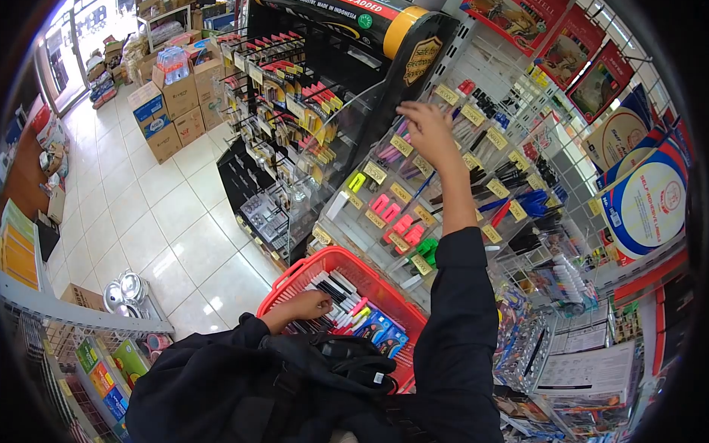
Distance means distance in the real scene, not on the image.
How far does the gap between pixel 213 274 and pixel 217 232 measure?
0.29 meters

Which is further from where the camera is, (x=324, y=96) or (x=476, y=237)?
(x=324, y=96)

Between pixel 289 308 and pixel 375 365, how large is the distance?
226mm

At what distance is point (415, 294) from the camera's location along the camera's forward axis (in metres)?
0.60

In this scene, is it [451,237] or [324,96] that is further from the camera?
[324,96]

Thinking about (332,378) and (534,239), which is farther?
(534,239)

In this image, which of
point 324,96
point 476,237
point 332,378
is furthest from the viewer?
point 324,96

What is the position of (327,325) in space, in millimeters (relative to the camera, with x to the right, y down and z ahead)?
(-71, 283, 584)

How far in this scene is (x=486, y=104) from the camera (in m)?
0.41

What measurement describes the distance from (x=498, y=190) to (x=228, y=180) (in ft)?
3.61

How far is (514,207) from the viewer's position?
0.43 meters

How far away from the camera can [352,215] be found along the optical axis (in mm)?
603

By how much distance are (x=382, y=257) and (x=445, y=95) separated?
1.435ft

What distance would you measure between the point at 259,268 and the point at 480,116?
1.41 metres

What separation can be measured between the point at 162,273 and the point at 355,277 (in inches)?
56.24

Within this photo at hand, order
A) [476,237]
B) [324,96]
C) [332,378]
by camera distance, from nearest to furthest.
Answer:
[332,378] → [476,237] → [324,96]

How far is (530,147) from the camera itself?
403 mm

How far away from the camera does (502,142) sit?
412 mm

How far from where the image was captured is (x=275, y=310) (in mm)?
465

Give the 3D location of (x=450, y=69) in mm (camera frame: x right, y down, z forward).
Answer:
(231, -362, 434)

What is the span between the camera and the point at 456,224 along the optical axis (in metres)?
0.34

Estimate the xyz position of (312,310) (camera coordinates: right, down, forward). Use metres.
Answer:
(-0.098, 0.210, 0.514)

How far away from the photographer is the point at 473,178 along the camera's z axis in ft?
1.49
